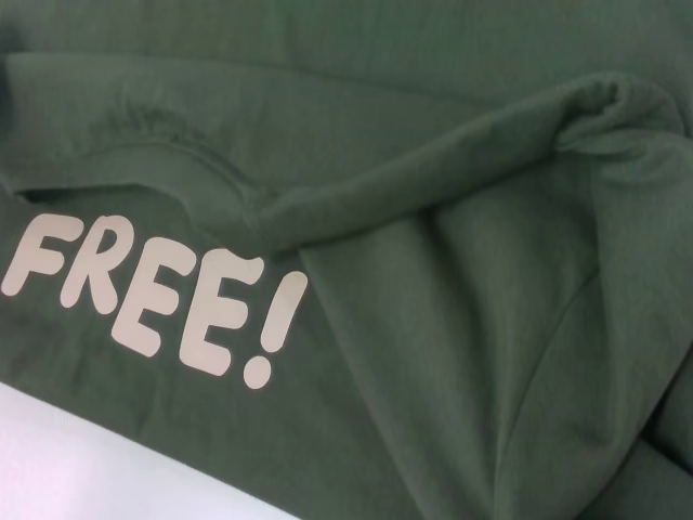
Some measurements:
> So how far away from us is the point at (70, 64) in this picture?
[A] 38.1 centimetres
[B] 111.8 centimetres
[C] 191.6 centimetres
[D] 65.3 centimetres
[A]
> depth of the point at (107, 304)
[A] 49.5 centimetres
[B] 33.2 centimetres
[B]
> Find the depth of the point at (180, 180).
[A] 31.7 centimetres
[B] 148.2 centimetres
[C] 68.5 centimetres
[A]
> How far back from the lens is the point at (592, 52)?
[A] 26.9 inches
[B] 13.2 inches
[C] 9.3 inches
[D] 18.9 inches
[C]
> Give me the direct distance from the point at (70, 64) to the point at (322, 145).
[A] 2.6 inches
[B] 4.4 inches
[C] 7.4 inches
[C]
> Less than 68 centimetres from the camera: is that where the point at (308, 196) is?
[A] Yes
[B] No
[A]
